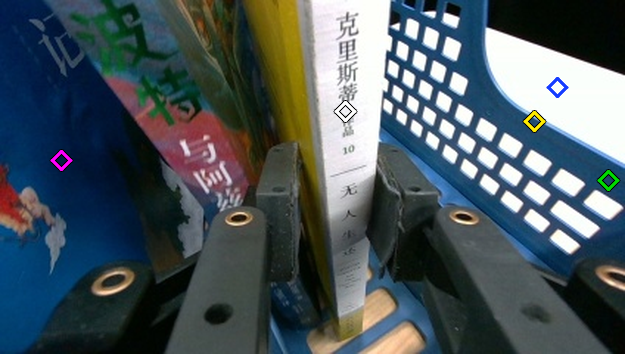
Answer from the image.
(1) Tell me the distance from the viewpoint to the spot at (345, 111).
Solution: About 7.2 centimeters
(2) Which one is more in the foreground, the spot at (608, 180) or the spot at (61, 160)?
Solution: The spot at (61, 160)
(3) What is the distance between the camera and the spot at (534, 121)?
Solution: About 16.8 centimeters
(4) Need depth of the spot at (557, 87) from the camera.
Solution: About 32.7 centimeters
